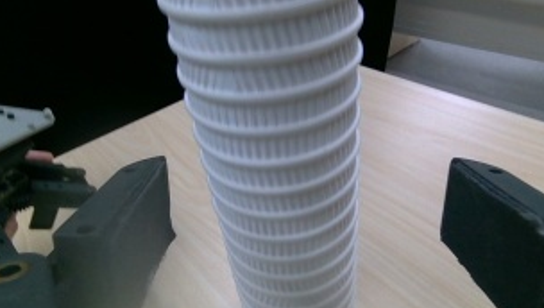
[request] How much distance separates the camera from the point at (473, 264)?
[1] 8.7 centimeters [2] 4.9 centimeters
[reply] 1
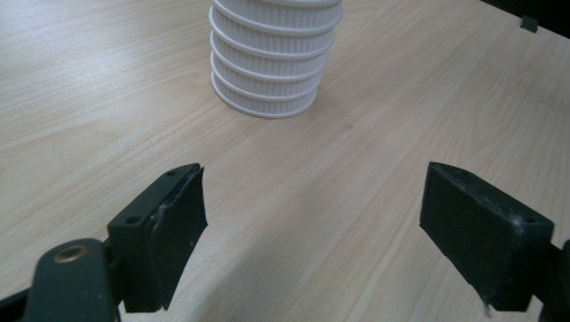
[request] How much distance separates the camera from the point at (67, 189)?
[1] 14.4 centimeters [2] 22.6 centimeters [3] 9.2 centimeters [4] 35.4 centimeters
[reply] 1
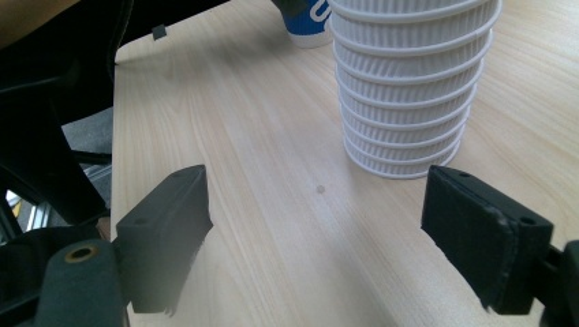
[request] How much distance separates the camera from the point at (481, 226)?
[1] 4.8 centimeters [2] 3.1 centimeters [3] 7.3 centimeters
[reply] 3
